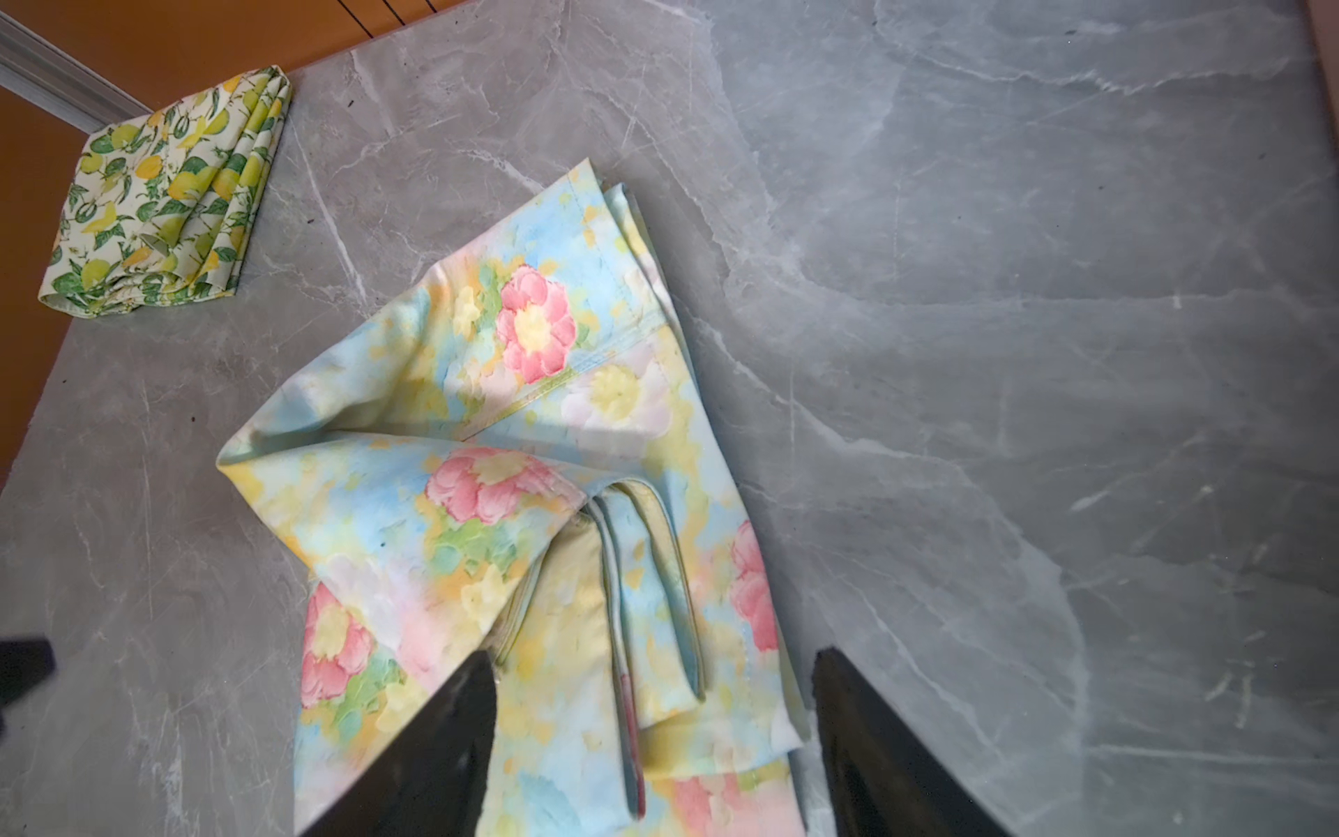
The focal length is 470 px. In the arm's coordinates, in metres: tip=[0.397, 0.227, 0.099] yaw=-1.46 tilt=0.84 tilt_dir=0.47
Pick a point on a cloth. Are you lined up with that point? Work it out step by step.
Cloth: at (485, 469)
Going straight down, the gripper lands at: (731, 626)
Gap right in the picture ≈ -0.080 m
Gap up in the picture ≈ 0.051 m
Picture right, in the arm's axes = (cos(yaw), sin(yaw)) = (cos(-1.46), sin(-1.46)) = (0.111, -0.994)
Picture up, in the arm's axes = (-sin(yaw), cos(yaw)) = (0.994, 0.111)
Move = gap right × picture right + gap up × picture up = -0.080 × (0.111, -0.994) + 0.051 × (0.994, 0.111) = (0.042, 0.085) m
New position = tip + move = (0.397, 0.227) + (0.042, 0.085) = (0.439, 0.312) m
Distance to move = √(0.042² + 0.085²) = 0.095 m
Lined up (within 0.02 m)? 0.095 ≥ 0.02, so no
